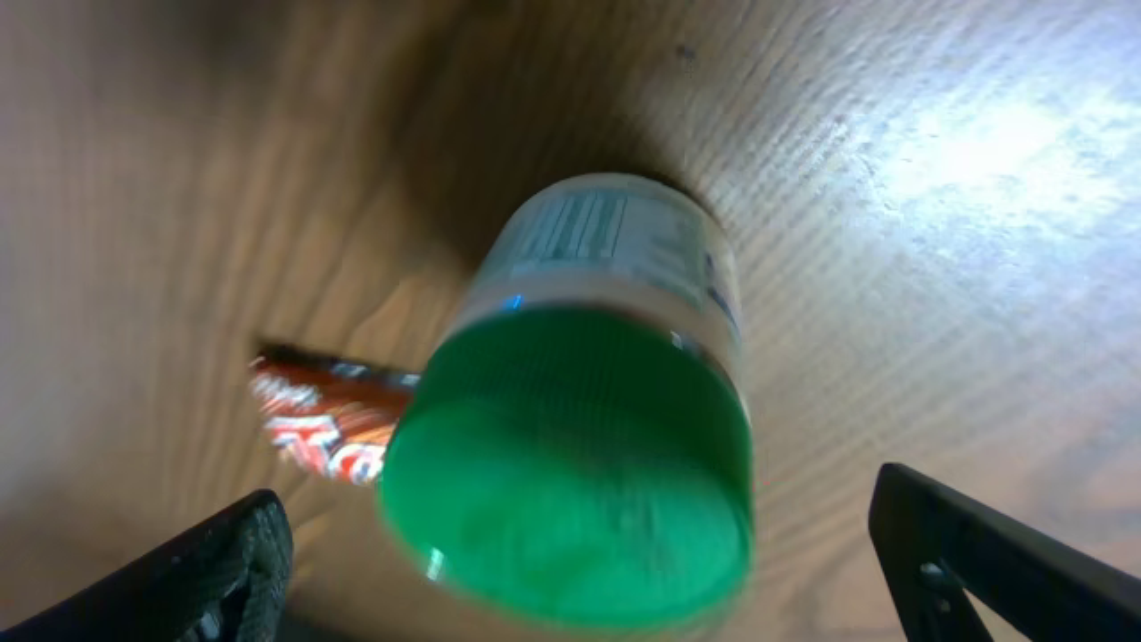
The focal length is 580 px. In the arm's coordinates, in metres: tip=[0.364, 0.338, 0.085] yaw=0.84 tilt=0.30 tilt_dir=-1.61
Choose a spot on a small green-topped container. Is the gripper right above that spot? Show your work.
Small green-topped container: at (564, 478)
Going straight down, the gripper lands at: (569, 512)
Offset right in the image ≈ -0.001 m
Offset up in the image ≈ 0.009 m
Image right, in the arm's axes = (cos(yaw), sin(yaw)) = (cos(0.84), sin(0.84)) = (0.667, 0.745)
Image up, in the arm's axes = (-sin(yaw), cos(yaw)) = (-0.745, 0.667)
Move = offset right × image right + offset up × image up = -0.001 × (0.667, 0.745) + 0.009 × (-0.745, 0.667) = (-0.007, 0.005) m
Target = tip + move = (0.364, 0.338) + (-0.007, 0.005) = (0.357, 0.343) m
Length of the move = √((-0.007)² + 0.005²) = 0.009 m
Lined up (within 0.02 m)? 0.009 < 0.02, so yes
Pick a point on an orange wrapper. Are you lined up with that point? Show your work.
Orange wrapper: at (334, 400)
Going straight down, the gripper lands at: (569, 512)
Offset right in the image ≈ -0.099 m
Offset up in the image ≈ -0.055 m (as if seen from straight overhead; perspective puts the point's pixel above the landing spot)
Image right, in the arm's axes = (cos(yaw), sin(yaw)) = (cos(0.84), sin(0.84)) = (0.667, 0.745)
Image up, in the arm's axes = (-sin(yaw), cos(yaw)) = (-0.745, 0.667)
Move = offset right × image right + offset up × image up = -0.099 × (0.667, 0.745) + (-0.055) × (-0.745, 0.667) = (-0.025, -0.110) m
Target = tip + move = (0.364, 0.338) + (-0.025, -0.110) = (0.339, 0.228) m
Length of the move = √((-0.025)² + (-0.110)²) = 0.113 m
Lined up (within 0.02 m)? 0.113 ≥ 0.02, so no
